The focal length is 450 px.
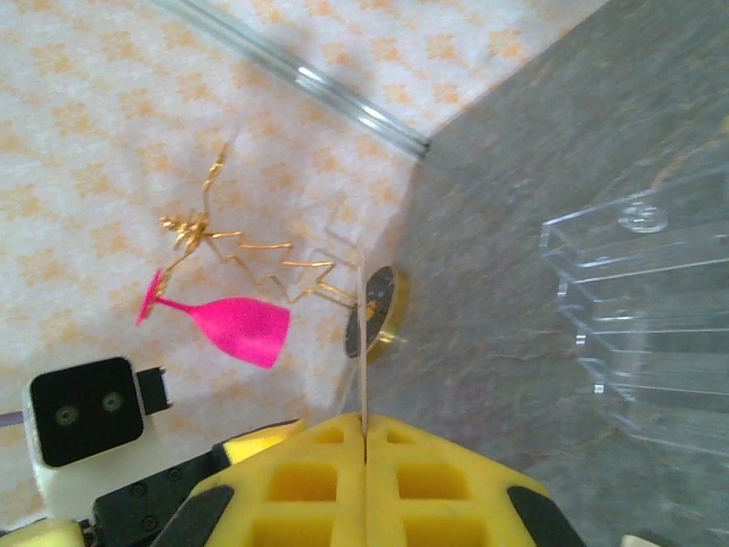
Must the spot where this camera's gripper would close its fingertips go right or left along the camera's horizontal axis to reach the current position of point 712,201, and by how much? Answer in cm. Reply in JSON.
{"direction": "right", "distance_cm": 15.4}

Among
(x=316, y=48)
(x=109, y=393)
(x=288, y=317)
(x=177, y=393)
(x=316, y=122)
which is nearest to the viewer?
(x=109, y=393)

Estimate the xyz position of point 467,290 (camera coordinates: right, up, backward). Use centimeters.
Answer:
(11.1, -2.3, -50.2)

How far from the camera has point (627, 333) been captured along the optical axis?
0.988 feet

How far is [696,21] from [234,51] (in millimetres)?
671

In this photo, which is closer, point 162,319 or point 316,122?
point 162,319

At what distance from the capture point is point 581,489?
0.284 metres

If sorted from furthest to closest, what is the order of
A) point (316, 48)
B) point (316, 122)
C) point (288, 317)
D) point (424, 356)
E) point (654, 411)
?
point (316, 122)
point (316, 48)
point (288, 317)
point (424, 356)
point (654, 411)

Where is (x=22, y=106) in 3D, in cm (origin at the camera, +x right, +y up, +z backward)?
(-50.0, 23.5, -63.6)

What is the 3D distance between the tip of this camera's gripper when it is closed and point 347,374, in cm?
65.1

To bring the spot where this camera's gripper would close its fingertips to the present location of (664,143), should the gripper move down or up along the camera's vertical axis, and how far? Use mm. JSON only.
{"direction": "up", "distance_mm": 133}

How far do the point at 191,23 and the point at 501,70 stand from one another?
51.7 cm

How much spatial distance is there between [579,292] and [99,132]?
2.322ft

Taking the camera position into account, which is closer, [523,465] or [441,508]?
[441,508]

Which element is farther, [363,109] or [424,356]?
[363,109]

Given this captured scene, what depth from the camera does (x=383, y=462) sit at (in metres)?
0.070

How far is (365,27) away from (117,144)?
0.419m

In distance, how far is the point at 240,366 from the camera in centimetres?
71.1

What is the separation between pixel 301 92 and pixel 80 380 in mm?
716

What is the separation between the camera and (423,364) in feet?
1.704

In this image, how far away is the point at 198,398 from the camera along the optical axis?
0.679m

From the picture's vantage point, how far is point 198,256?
0.707 metres

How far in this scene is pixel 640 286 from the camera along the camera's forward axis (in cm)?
24.1

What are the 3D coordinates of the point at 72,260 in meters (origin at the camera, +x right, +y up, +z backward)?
(-0.428, 0.014, -0.636)

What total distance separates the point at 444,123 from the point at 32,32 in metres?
0.654

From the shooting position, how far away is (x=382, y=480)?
0.065m

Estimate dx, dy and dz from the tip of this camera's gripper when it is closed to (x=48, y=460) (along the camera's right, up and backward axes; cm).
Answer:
(-13.4, -4.5, -9.1)
